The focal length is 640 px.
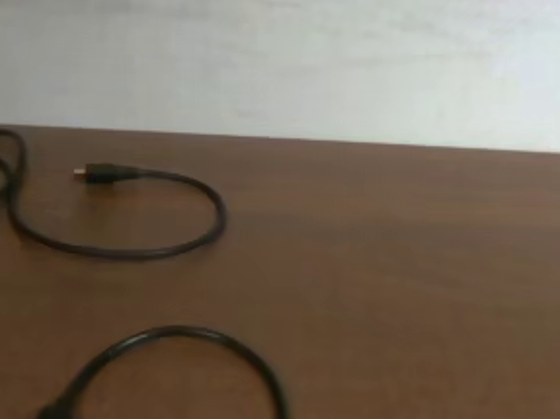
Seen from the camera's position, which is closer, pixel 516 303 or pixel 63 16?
pixel 516 303

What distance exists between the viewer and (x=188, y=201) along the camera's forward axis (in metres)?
0.508

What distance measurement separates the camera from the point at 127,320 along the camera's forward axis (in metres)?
0.381

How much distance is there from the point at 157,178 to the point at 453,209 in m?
0.249

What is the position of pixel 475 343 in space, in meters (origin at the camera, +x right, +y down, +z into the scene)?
(0.115, 0.080, 0.369)

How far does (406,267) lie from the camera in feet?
1.431

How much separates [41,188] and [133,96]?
0.142 metres

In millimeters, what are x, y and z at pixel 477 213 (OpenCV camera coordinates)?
(159, 3, 505)

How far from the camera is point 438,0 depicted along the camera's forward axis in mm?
557

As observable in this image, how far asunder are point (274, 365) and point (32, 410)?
4.96 inches

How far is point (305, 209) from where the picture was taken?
50.4 cm

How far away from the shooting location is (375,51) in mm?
582

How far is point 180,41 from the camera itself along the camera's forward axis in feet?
1.923

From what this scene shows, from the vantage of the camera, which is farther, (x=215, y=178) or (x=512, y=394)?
(x=215, y=178)

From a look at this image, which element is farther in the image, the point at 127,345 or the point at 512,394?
the point at 127,345

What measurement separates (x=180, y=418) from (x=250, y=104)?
0.362 meters

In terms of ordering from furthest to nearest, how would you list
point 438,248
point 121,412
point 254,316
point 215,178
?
point 215,178
point 438,248
point 254,316
point 121,412

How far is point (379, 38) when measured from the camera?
1.888 feet

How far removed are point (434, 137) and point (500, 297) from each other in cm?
24.8

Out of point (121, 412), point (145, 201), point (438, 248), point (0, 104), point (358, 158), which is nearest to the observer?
point (121, 412)

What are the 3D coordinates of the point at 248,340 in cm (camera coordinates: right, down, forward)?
(-1.8, 7.6, 36.8)

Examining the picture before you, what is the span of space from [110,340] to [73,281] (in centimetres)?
6.6

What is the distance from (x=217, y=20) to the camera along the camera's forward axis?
22.61 inches
